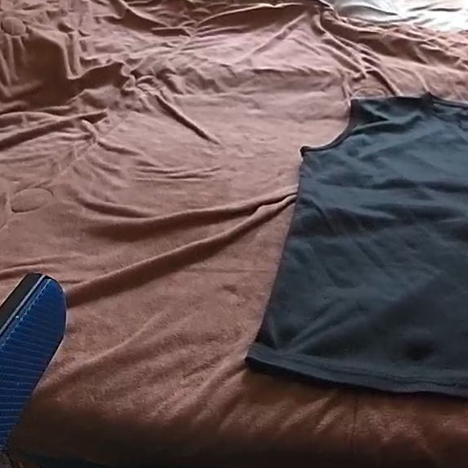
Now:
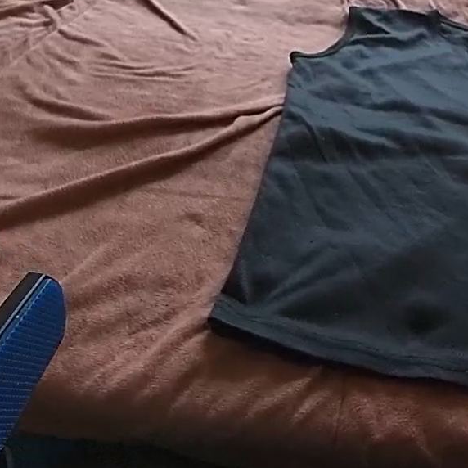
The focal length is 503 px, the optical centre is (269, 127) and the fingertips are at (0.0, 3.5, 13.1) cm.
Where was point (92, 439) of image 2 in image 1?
[152, 463]
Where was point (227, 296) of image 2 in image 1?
[259, 343]
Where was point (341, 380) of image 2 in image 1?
[354, 398]
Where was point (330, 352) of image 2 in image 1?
[344, 377]
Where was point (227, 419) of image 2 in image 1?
[264, 433]
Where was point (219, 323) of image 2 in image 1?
[254, 361]
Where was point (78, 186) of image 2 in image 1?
[132, 270]
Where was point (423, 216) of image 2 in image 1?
[418, 270]
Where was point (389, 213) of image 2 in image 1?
[388, 271]
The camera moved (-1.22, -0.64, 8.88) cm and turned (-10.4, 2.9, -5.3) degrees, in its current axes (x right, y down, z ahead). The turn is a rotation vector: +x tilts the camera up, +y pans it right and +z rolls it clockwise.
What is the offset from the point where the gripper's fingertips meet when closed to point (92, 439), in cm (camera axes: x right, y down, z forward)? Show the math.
Same point in image 1: (152, 463)
Lens distortion: too large to triangulate
Estimated depth ≈ 23.1 cm
Right of the camera ≈ -10.0 cm
Down from the camera ≈ 17.6 cm
From the fingertips = (right, down, depth) − fingertips = (-10.0, 17.6, 23.1) − (0.0, 3.5, 13.1) = (-10.0, 14.1, 10.0) cm
If I closed now, would that point be between the fingertips? no
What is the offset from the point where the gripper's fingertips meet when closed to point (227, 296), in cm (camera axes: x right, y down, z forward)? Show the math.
Same point in image 1: (259, 343)
Lens distortion: too large to triangulate
Estimated depth ≈ 28.5 cm
Right of the camera ≈ -2.5 cm
Down from the camera ≈ 10.0 cm
From the fingertips = (right, down, depth) − fingertips = (-2.5, 10.0, 28.5) − (0.0, 3.5, 13.1) = (-2.5, 6.5, 15.4) cm
If I closed now, would that point be between the fingertips? no
